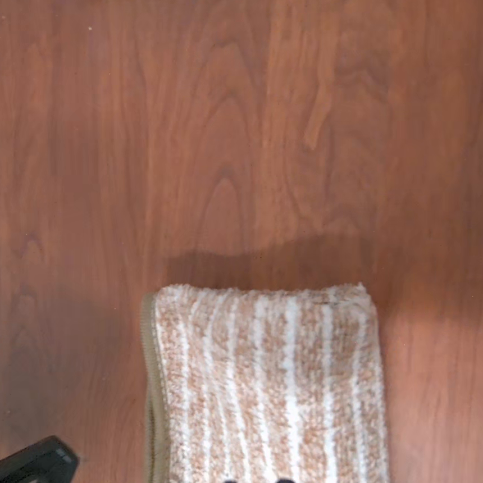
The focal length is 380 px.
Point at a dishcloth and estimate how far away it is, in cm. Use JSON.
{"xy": [267, 400], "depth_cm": 16.5}
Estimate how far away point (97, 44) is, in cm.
22.4
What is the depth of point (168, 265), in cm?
21.4
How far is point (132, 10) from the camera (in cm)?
21.6
